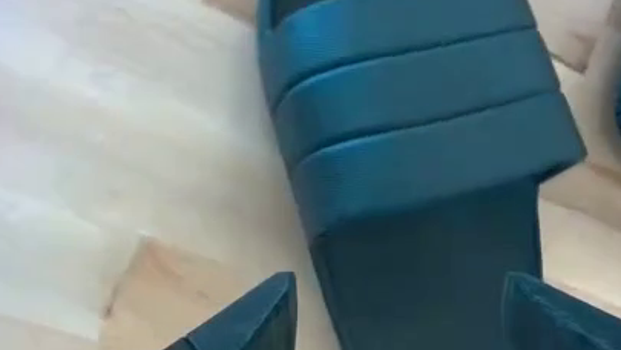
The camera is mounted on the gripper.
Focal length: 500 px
<question>Estimate the camera's range to the surface at column 515, row 19. Measure in inches. Roughly is fine. Return JSON.</question>
<answer>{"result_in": 7}</answer>
<question>What's the range from the camera to the surface at column 407, row 241? Measure in inches. Roughly is fine. Return JSON.</question>
<answer>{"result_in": 7}</answer>
<question>What's the camera's distance to the surface at column 322, row 191? Measure in inches. Roughly is fine. Return JSON.</question>
<answer>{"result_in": 6}</answer>
<question>depth from camera for the surface at column 419, row 320
Measure in inches. Roughly is fine. Return JSON.</question>
<answer>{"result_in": 7}</answer>
<question>what depth is the surface at column 620, row 260 at
Measure in inches. Roughly is fine. Return JSON.</question>
<answer>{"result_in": 8}</answer>
<question>What's the z-distance of the surface at column 131, row 293 from the camera? Measure in inches. Roughly is fine. Return JSON.</question>
<answer>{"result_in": 8}</answer>
<question>distance camera the surface at column 282, row 204
Measure in inches. Roughly is fine. Return JSON.</question>
<answer>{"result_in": 8}</answer>
